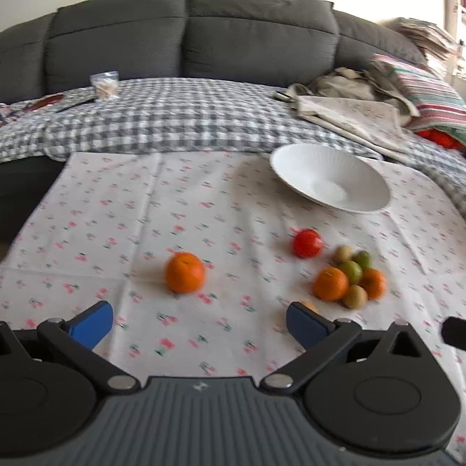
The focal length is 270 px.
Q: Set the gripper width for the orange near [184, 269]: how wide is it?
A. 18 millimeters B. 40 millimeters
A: B.
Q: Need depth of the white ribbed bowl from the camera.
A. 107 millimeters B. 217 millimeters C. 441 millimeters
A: C.
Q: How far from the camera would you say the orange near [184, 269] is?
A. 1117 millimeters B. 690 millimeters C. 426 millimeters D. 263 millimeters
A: D.
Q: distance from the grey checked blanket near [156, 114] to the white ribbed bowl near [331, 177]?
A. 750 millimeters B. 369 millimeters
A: B.
